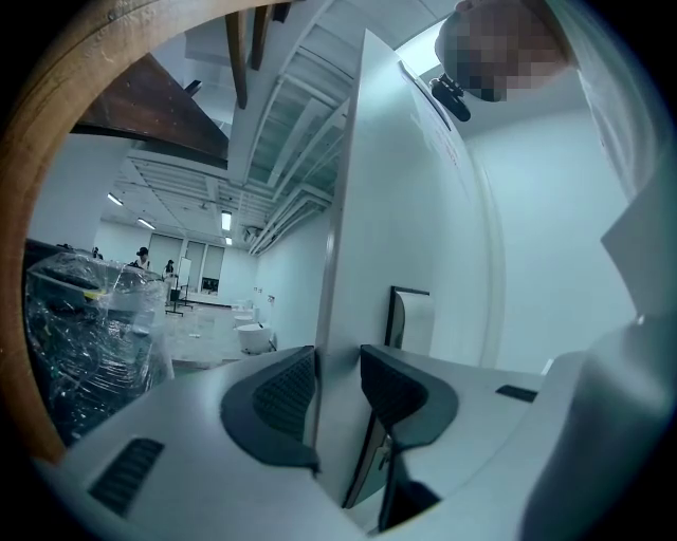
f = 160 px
Depth comparison between the surface at (274, 408) and the white door: which is farther? Tell me briefly.
Answer:
The white door, I'd say.
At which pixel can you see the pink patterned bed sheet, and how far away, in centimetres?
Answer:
I don't see the pink patterned bed sheet anywhere in the frame.
